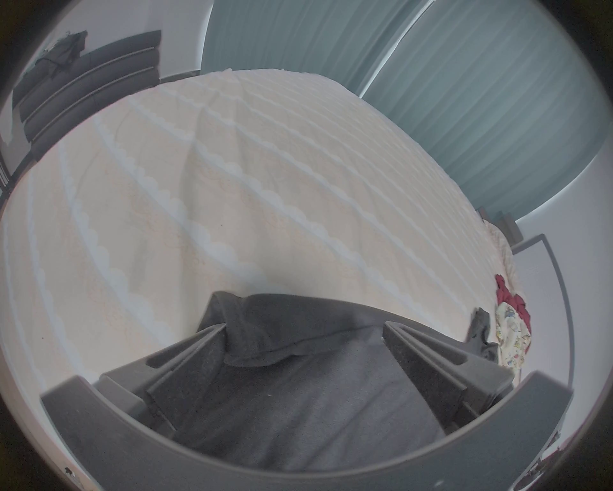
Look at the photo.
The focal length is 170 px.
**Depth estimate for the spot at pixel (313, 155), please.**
Roughly 23.2 centimetres

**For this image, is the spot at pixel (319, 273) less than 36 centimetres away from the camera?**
Yes

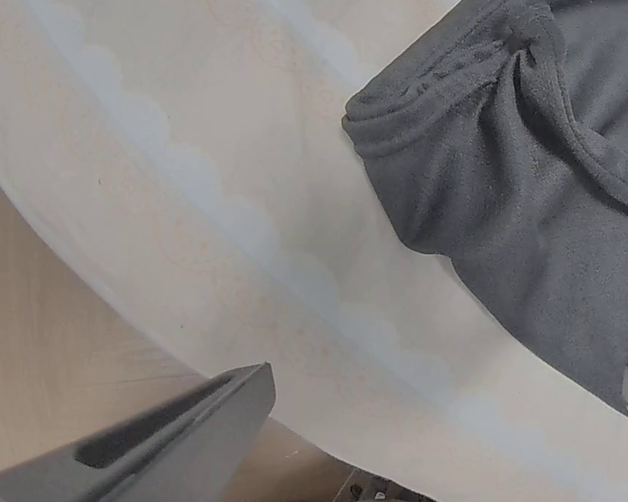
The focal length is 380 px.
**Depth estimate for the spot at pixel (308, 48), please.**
Roughly 14.8 centimetres

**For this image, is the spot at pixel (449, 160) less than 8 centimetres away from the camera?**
No

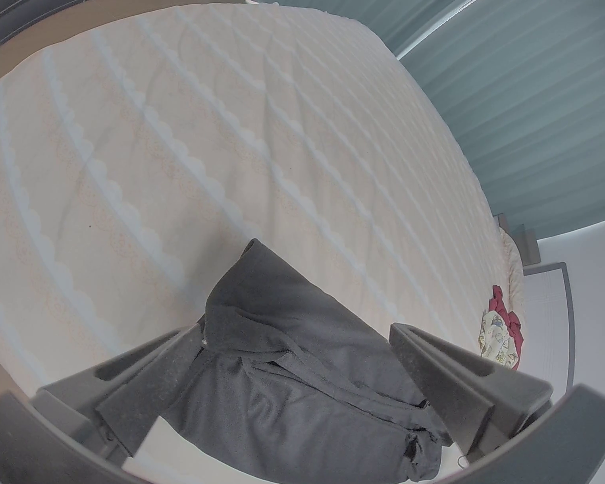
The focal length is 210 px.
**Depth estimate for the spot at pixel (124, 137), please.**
Roughly 14.3 centimetres

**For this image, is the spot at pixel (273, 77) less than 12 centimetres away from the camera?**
No

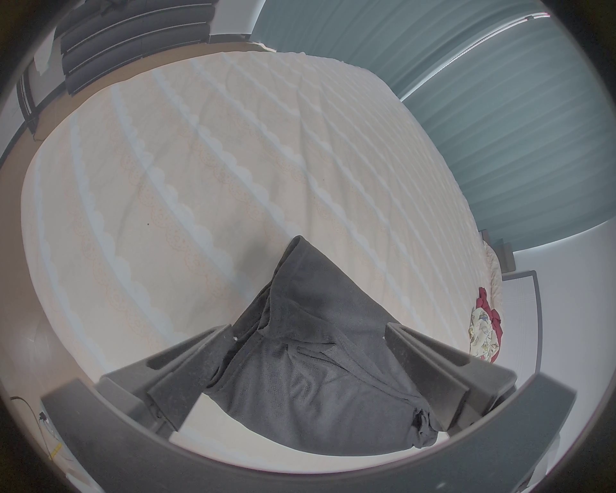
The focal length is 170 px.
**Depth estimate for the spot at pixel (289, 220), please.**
Roughly 18.6 centimetres

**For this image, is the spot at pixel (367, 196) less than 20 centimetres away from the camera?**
No

